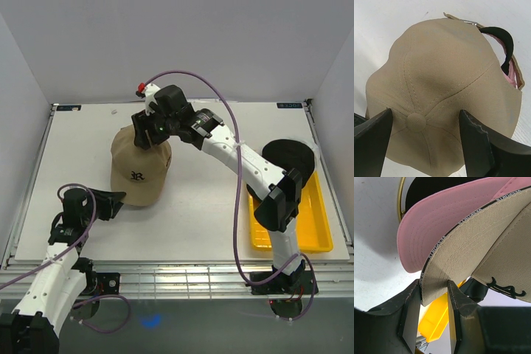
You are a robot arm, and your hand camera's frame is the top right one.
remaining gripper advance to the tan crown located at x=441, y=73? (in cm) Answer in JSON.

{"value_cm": 1.5}

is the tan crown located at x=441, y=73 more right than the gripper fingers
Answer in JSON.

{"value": true}

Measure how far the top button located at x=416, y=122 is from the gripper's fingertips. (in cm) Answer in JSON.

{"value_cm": 1.2}

